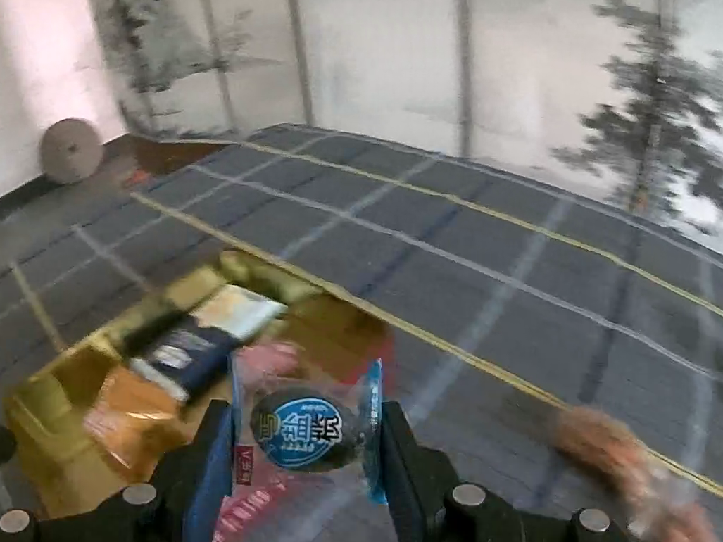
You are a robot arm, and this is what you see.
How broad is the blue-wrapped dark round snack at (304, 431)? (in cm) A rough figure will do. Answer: 3 centimetres
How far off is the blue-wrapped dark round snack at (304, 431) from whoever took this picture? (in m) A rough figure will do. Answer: 0.10 metres
